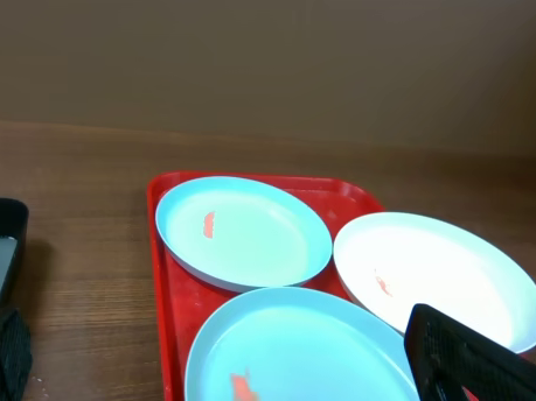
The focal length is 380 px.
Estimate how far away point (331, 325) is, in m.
0.317
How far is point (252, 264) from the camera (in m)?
0.375
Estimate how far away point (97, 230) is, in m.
0.387
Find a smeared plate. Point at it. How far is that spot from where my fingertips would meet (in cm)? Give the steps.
Where the fingertips would meet: pixel (213, 326), depth ≈ 9.5 cm
Smeared plate: pixel (246, 238), depth ≈ 40.8 cm
Forward = object depth - fingertip depth = 40.8 - 9.5 = 31.3 cm
Right of the fingertips ≈ 3.3 cm
Down from the fingertips ≈ 1.6 cm
Straight-line distance = sqrt(forward^2 + right^2 + down^2) = sqrt(31.3^2 + 3.3^2 + 1.6^2) = 31.5 cm
